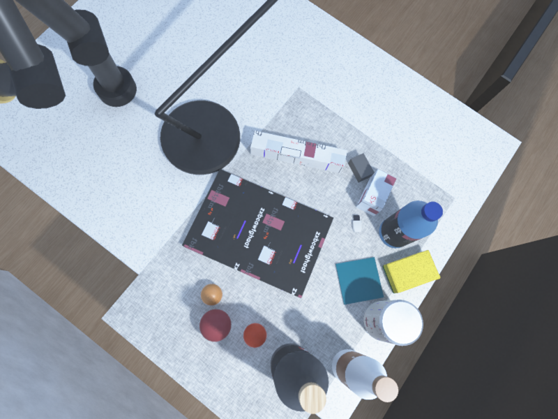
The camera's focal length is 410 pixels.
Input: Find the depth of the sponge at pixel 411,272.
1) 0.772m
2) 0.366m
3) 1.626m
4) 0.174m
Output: 1)
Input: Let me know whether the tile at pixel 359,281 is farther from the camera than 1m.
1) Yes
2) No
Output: 2)
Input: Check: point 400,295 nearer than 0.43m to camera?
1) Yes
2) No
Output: 2)
